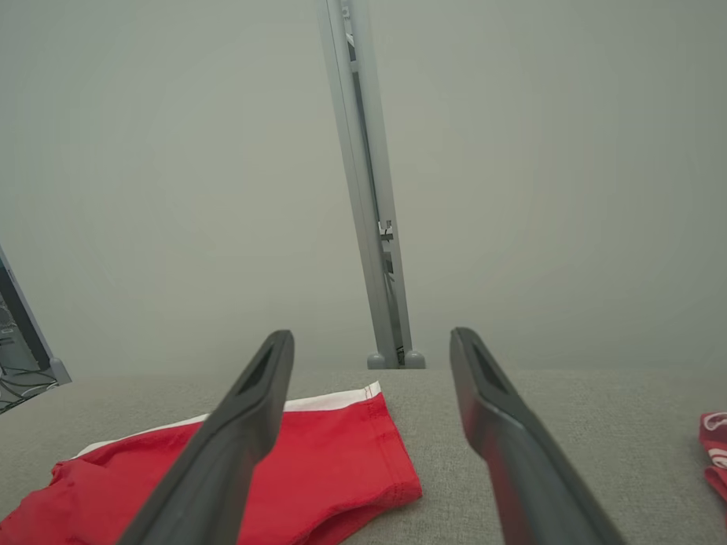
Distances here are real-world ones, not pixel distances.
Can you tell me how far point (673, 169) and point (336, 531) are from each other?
0.622 metres

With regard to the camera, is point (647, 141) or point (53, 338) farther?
point (53, 338)

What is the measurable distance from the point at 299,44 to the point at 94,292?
28.87 inches

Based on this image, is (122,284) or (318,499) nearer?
(318,499)

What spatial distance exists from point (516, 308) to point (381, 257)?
25.0 cm

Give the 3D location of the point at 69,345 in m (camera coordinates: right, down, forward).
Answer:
(-0.782, 0.193, 1.009)

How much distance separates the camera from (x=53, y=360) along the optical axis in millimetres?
1037

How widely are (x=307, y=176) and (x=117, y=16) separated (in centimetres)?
43.4

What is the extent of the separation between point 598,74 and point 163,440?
67.0 cm

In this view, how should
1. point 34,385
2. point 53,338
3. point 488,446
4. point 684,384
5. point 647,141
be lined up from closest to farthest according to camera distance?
point 488,446, point 684,384, point 647,141, point 53,338, point 34,385

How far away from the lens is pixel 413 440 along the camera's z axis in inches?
12.33

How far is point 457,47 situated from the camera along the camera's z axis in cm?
57.7

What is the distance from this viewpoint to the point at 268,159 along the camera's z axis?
69.8cm

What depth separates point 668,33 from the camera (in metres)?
0.499

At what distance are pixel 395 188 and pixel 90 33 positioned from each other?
62.4 centimetres

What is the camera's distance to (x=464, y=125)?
60.2 centimetres

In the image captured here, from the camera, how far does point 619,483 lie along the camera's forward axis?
0.789 feet

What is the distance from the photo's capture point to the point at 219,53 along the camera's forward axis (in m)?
0.669

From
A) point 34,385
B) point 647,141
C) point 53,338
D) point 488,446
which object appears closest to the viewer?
point 488,446

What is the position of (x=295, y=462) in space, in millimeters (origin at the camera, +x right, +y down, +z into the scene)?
(-54, 150, 293)

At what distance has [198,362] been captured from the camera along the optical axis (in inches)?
35.16

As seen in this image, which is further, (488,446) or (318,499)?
(318,499)

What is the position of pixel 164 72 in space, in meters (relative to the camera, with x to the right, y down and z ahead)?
(-0.348, -0.349, 0.706)
